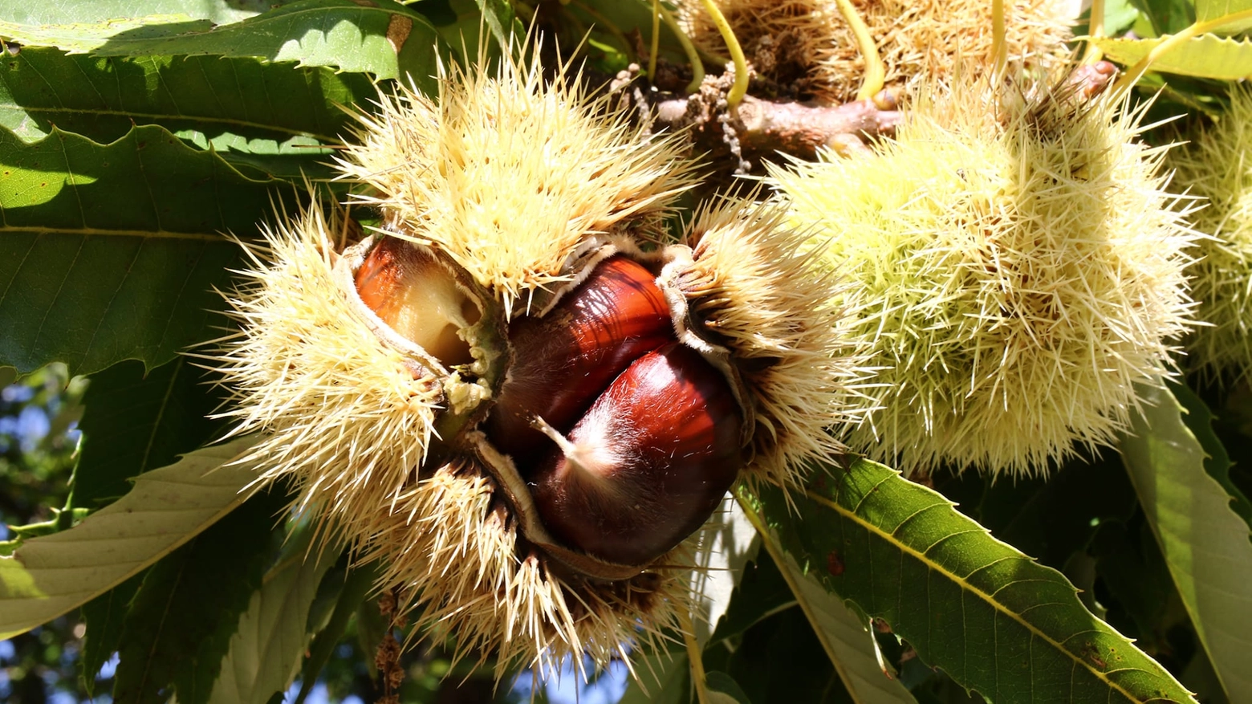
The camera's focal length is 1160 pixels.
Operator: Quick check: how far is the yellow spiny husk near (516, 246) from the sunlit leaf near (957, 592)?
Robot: 8.1 centimeters
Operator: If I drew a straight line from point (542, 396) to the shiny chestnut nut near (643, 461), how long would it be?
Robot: 1.5 centimeters
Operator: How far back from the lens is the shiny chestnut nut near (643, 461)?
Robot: 14.5 centimeters
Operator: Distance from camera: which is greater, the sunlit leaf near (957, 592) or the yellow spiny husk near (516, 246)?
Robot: The sunlit leaf
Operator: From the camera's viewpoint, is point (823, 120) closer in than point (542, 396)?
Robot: No
